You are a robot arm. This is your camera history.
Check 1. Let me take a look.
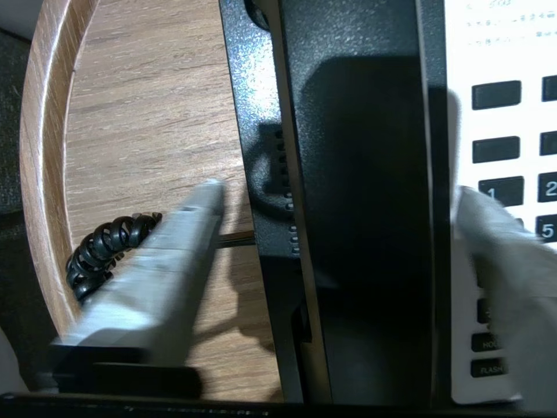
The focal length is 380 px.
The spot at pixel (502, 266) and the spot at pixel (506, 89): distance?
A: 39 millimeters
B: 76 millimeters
B
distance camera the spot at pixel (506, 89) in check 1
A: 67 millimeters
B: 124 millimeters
B
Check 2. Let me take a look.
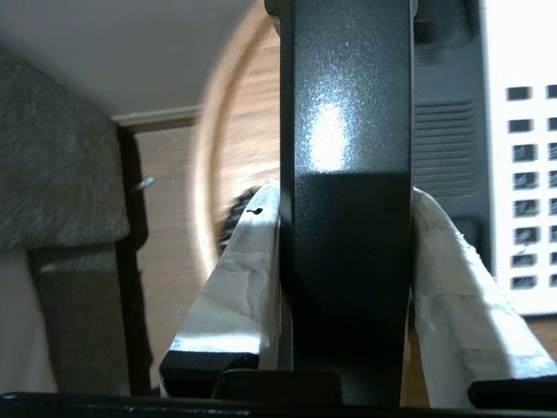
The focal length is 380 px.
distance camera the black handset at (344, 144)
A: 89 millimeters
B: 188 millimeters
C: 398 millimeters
A
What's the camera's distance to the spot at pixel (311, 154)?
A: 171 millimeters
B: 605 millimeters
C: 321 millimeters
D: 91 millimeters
D
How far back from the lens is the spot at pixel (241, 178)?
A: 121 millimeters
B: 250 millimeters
B
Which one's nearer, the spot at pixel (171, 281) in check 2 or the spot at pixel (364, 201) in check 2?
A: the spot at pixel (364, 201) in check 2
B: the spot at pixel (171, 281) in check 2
A
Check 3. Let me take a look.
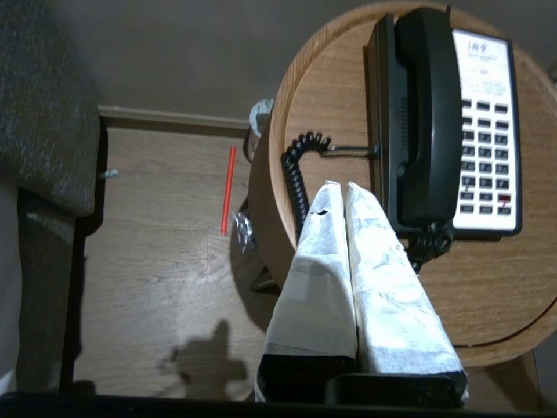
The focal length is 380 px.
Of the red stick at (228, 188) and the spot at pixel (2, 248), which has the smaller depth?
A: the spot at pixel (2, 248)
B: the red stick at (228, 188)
A
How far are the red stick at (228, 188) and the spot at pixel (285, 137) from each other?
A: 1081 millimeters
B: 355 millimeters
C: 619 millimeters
C
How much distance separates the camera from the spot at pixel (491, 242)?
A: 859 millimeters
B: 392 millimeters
B
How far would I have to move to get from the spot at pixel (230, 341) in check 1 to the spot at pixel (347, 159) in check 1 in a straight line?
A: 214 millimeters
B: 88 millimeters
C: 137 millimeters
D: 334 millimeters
C
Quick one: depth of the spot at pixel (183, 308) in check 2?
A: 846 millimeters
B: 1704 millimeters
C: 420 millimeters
A
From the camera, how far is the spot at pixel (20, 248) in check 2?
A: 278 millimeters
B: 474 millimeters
B
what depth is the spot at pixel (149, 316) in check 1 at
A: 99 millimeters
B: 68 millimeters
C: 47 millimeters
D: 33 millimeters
B
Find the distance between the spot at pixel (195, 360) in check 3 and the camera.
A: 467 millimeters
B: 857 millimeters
B
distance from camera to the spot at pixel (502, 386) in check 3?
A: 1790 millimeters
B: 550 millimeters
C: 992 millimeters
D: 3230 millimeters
C
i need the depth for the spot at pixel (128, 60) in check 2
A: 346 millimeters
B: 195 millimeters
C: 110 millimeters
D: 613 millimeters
D
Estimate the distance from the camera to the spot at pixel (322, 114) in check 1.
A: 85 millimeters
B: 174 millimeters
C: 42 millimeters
A
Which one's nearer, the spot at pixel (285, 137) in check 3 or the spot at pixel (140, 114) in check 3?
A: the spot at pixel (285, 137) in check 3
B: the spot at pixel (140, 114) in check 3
A
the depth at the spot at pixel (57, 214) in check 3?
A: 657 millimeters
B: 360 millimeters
A
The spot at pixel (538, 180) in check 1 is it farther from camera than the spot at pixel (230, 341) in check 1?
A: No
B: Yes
A
